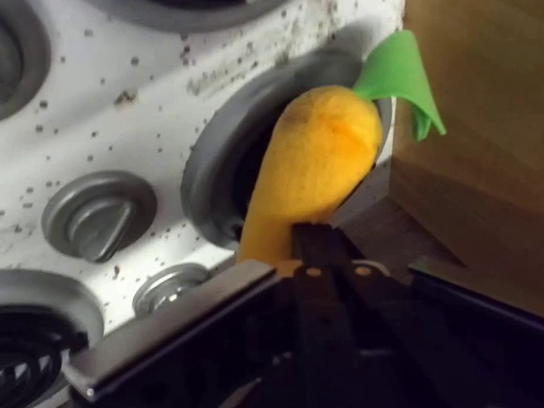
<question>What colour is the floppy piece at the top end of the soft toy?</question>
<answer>It is green.</answer>
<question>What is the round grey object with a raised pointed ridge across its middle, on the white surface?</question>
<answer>It is a stove control knob.</answer>
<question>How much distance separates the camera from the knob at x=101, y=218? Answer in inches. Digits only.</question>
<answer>7.5</answer>
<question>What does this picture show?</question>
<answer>A dark gripper is at a plush carrot lying over a burner on a speckled white toy-like stovetop, next to a brown surface.</answer>
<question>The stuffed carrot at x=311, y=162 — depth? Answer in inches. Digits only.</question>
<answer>6.3</answer>
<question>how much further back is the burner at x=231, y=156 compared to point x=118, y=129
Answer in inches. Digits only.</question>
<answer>1.4</answer>
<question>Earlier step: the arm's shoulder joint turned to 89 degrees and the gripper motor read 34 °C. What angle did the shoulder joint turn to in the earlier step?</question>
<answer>The shoulder joint turned to 89 degrees.</answer>
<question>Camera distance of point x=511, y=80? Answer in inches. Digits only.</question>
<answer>7.4</answer>
